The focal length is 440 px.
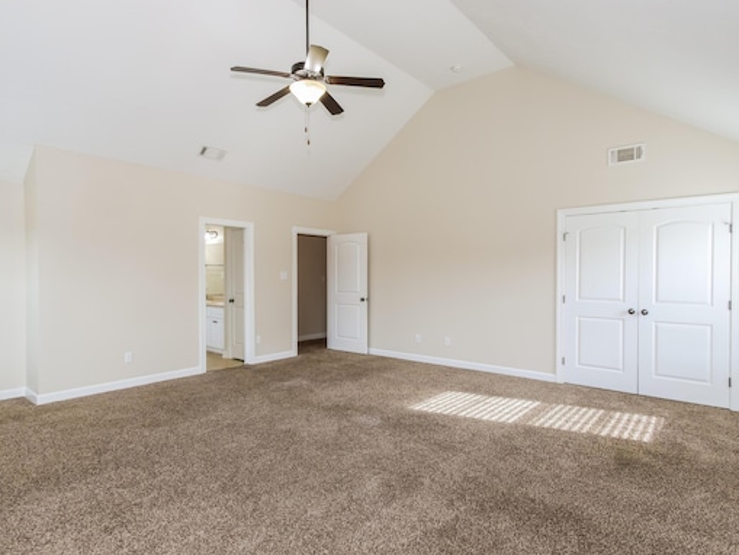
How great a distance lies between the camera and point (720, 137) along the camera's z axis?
4.30 metres

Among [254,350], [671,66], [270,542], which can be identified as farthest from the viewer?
[254,350]

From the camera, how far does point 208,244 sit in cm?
834

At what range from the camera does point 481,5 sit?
11.8 ft

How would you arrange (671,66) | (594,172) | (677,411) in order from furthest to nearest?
1. (594,172)
2. (677,411)
3. (671,66)

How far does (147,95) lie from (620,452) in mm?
5261

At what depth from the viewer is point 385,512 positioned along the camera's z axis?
2500 mm

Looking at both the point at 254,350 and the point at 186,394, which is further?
the point at 254,350

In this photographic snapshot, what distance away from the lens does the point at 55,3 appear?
10.8ft

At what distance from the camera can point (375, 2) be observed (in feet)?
13.1

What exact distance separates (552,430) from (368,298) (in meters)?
3.89

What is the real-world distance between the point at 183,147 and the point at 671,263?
18.3 ft

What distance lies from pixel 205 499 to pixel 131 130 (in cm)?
391

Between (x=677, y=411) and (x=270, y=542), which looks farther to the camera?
(x=677, y=411)

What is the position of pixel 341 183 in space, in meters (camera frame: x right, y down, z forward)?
(-0.46, -1.56, 7.36)

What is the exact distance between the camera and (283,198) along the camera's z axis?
6.92m

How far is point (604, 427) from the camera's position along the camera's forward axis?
12.7 ft

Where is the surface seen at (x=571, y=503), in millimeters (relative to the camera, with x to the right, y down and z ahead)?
(1169, 1308, 2588)

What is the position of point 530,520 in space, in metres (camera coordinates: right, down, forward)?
(0.87, 1.31, 2.41)

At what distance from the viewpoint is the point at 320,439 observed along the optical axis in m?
3.60

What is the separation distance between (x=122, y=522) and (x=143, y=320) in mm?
3362

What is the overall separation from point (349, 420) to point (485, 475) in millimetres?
1461

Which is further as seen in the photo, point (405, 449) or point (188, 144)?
point (188, 144)
